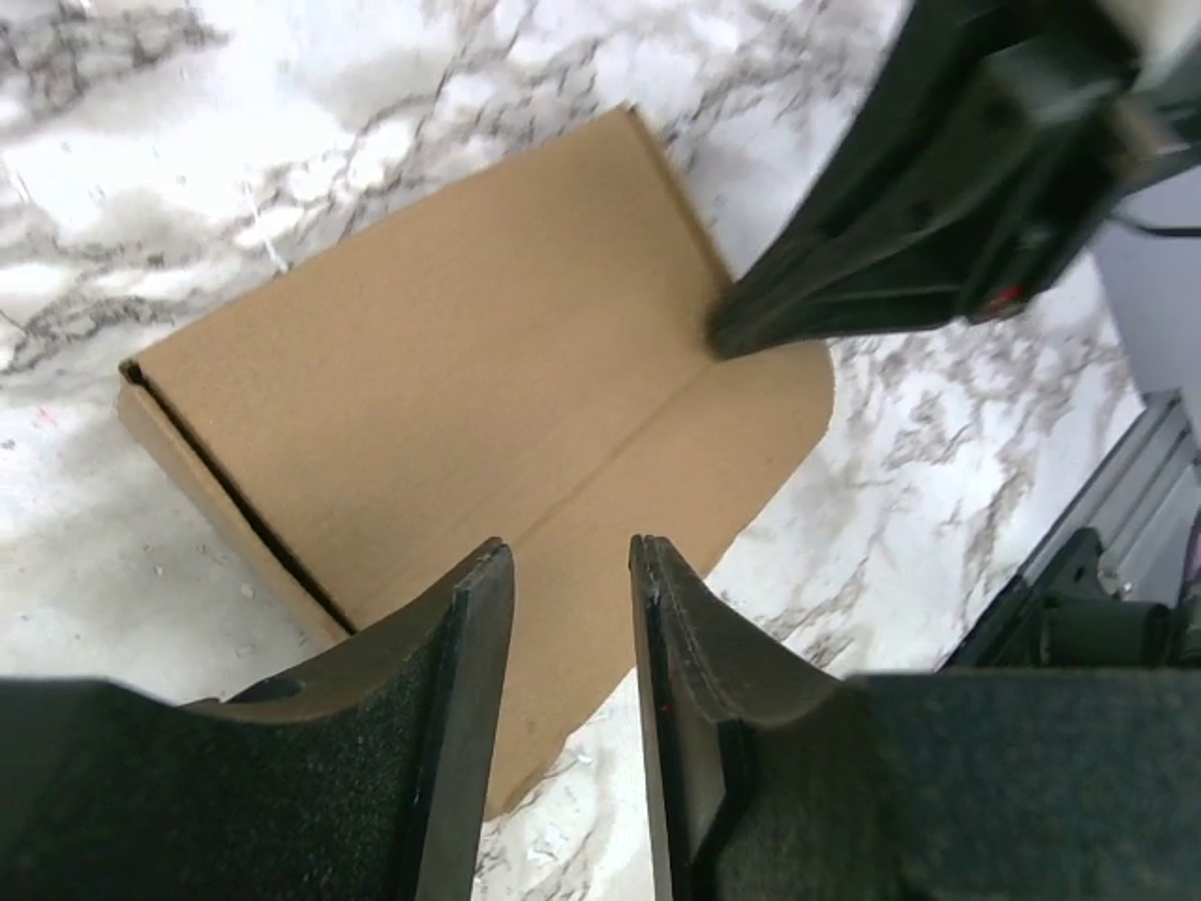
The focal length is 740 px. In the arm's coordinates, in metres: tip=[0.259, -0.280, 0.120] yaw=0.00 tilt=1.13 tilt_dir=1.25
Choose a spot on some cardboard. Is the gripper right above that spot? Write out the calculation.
Cardboard: at (485, 366)
Going straight down, the gripper lands at: (396, 563)
Offset right in the picture ≈ 0.006 m
Offset up in the picture ≈ 0.053 m
Picture right, in the arm's axes = (cos(yaw), sin(yaw)) = (cos(0.00), sin(0.00)) = (1.000, 0.000)
Picture up, in the arm's axes = (-sin(yaw), cos(yaw)) = (0.000, 1.000)
Move = offset right × picture right + offset up × picture up = 0.006 × (1.000, 0.000) + 0.053 × (0.000, 1.000) = (0.006, 0.053) m
Goal = tip + move = (0.259, -0.280) + (0.006, 0.053) = (0.265, -0.227) m
Length of the move = √(0.006² + 0.053²) = 0.053 m
Lined up (within 0.02 m)? 0.053 ≥ 0.02, so no
